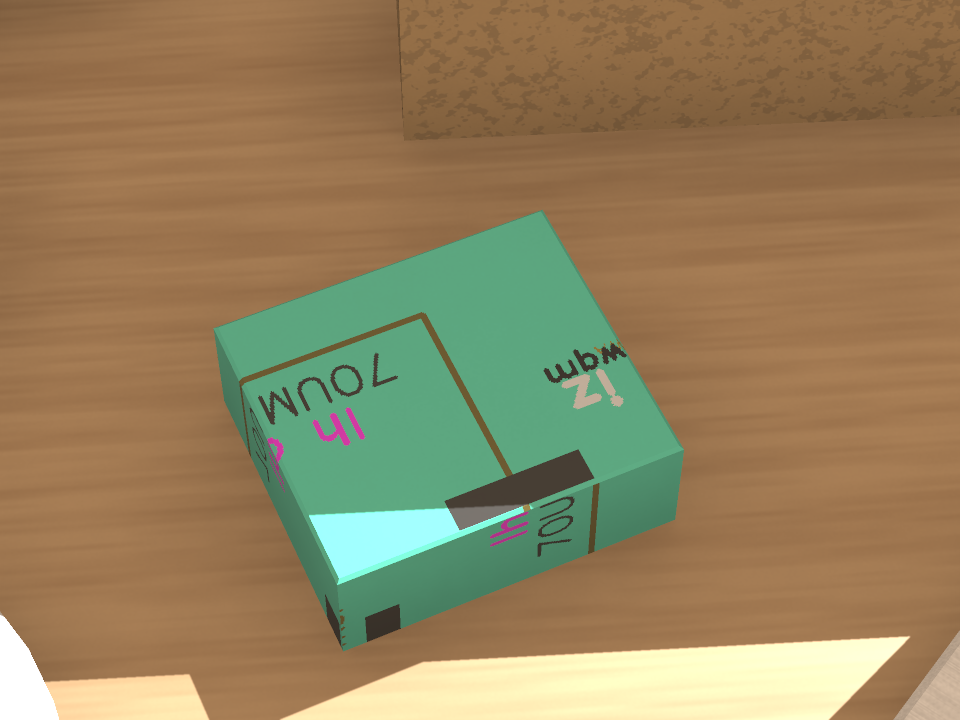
Looking at point (435, 112) and point (372, 463), the camera sits closer to point (372, 463).
Taking depth into account, the box at (447, 427) and point (449, 250) are 4.6 cm apart.
The distance from point (372, 463) to point (435, 112) is 11.2 cm.
The distance between the lens and the box at (447, 427) is 52.0 cm.
The z-distance from the camera to point (449, 250) is 54.5 cm.
